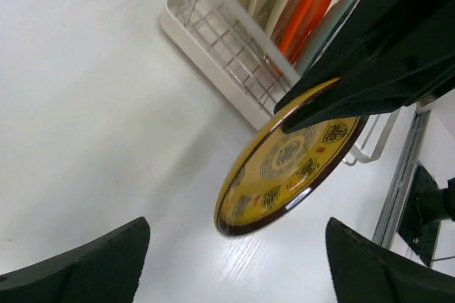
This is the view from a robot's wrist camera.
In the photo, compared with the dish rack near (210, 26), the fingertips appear lower.
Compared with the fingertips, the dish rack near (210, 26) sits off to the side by 4.9 centimeters left.
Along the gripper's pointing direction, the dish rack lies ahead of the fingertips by 35.7 centimeters.
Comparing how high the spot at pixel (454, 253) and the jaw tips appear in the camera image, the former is lower.
